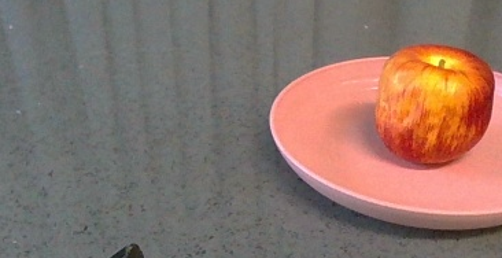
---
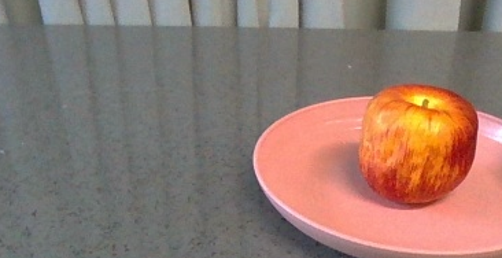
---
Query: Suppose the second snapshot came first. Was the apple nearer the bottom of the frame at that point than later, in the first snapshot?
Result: yes
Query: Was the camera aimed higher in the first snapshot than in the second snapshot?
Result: no
